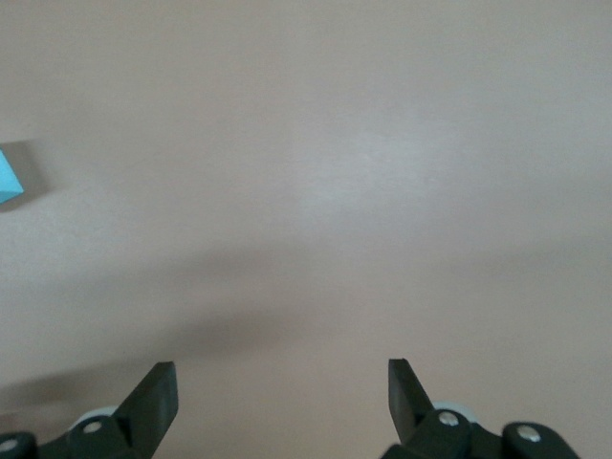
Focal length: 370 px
How much does the wrist need to advance for the fingertips to be even with the light-blue cube seen at (8,176) (mm)?
254 millimetres.

Estimate how far the light-blue cube seen at (8,176) sits to the left or right of the gripper tips. In mm, please.
Left 317 millimetres.

